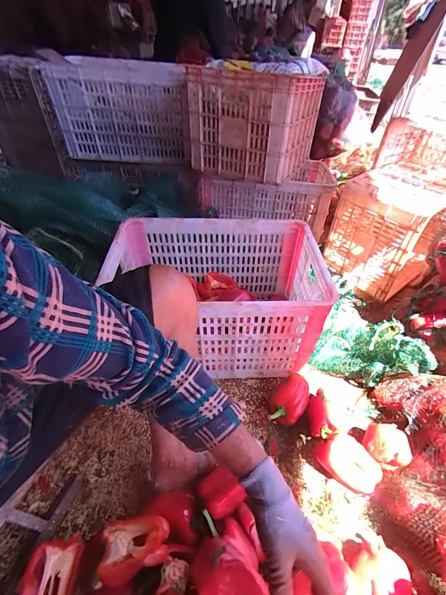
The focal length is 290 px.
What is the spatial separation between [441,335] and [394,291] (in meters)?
0.405

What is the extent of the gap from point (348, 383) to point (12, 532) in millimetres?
804

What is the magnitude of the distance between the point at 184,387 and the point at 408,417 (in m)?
0.569

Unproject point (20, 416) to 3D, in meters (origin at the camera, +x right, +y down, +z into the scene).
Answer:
(-0.245, 0.147, 0.357)

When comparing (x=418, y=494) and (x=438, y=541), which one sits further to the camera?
(x=418, y=494)

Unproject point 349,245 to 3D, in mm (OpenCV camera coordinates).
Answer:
(459, -181, 1037)

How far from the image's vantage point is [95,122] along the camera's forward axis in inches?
44.63

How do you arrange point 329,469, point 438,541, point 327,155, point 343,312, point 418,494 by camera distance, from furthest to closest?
point 327,155 > point 343,312 > point 329,469 > point 418,494 > point 438,541

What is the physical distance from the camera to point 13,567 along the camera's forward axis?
491 millimetres

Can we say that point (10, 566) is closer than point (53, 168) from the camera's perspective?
Yes

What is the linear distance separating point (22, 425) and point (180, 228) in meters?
0.615

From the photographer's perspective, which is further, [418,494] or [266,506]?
[418,494]

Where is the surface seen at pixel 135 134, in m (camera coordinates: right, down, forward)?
(-0.318, -0.594, 1.158)

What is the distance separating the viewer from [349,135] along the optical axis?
1.857m

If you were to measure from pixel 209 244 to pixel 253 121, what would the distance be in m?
0.391

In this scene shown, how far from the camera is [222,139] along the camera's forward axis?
0.969 m

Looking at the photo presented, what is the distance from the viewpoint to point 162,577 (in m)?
0.427

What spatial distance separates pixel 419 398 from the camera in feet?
2.014

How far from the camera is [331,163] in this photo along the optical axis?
1.507 meters

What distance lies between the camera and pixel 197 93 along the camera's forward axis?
91.0 centimetres

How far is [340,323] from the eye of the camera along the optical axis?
0.851m

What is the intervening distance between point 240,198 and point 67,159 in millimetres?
1055

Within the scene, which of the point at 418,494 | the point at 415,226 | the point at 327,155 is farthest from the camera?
the point at 327,155
